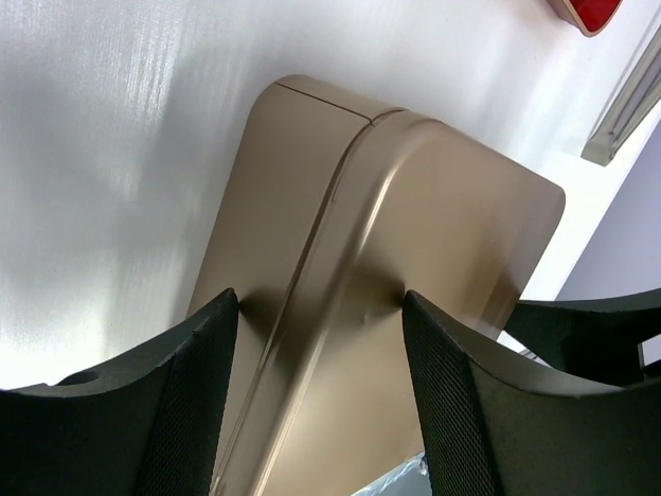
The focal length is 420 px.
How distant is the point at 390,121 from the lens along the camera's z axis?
117 millimetres

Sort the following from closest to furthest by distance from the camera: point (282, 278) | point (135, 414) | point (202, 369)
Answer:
1. point (135, 414)
2. point (202, 369)
3. point (282, 278)

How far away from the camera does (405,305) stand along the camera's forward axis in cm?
14.8

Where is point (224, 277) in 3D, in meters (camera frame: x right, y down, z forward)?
(-0.040, 0.011, 0.154)

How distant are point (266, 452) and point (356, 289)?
6.1 cm

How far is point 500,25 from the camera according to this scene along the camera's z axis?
0.745 feet

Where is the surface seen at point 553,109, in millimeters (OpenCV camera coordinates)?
(174, -108, 323)

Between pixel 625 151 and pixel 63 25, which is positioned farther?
pixel 625 151

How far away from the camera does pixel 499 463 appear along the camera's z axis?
0.070 meters

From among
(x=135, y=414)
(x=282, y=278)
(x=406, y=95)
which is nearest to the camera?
(x=135, y=414)

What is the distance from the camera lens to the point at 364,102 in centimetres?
12.5

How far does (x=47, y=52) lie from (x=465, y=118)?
210mm

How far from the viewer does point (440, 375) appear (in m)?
0.104

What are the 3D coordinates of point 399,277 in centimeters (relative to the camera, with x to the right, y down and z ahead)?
(2.3, 1.0, 13.9)

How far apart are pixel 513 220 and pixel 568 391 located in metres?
0.141

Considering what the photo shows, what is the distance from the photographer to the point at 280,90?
0.477 ft

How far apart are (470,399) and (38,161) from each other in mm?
127

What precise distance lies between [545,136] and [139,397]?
35.6 cm

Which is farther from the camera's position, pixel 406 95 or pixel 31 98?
pixel 406 95

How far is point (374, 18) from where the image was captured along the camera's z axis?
0.554 feet

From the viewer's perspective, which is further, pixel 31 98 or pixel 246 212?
pixel 246 212

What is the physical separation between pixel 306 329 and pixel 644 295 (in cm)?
22.7

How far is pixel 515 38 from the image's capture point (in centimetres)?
24.3
